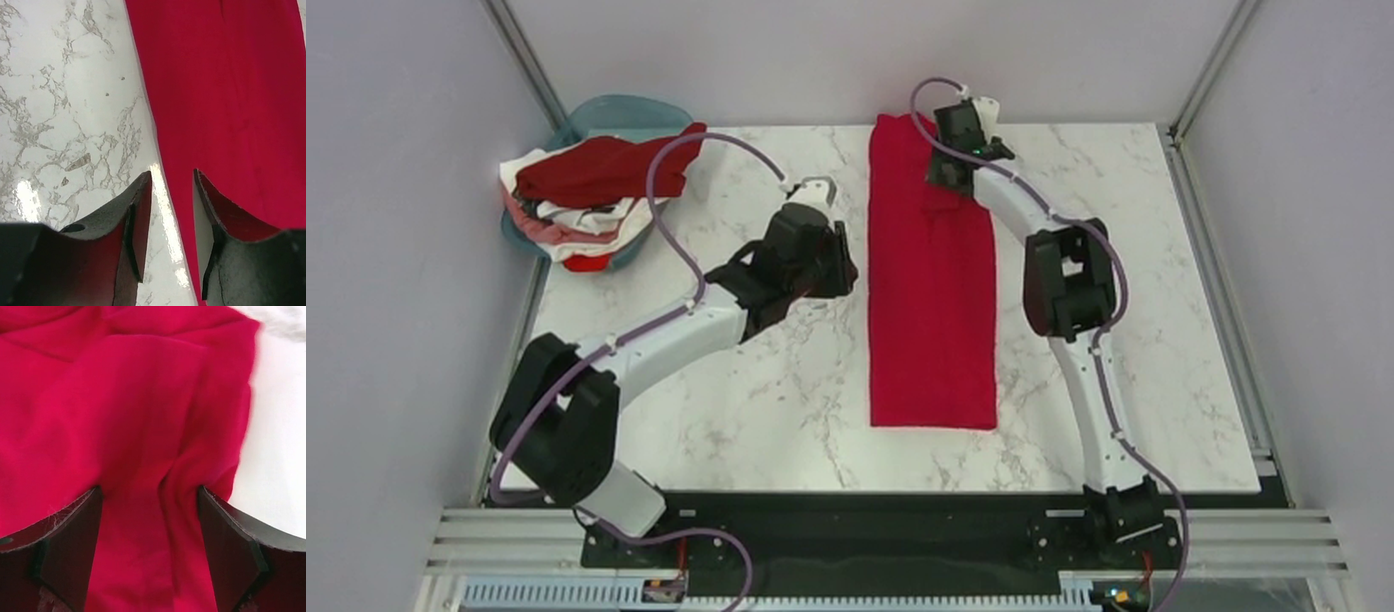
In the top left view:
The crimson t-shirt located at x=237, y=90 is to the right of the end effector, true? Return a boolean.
true

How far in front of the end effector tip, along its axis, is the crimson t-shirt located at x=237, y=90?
approx. 0.15 metres

